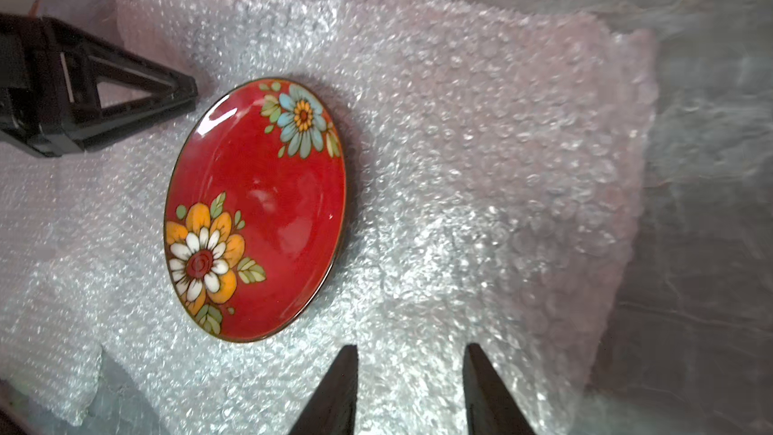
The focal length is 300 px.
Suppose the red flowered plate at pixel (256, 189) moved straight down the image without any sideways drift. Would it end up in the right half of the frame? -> No
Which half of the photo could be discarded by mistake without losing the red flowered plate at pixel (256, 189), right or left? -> Right
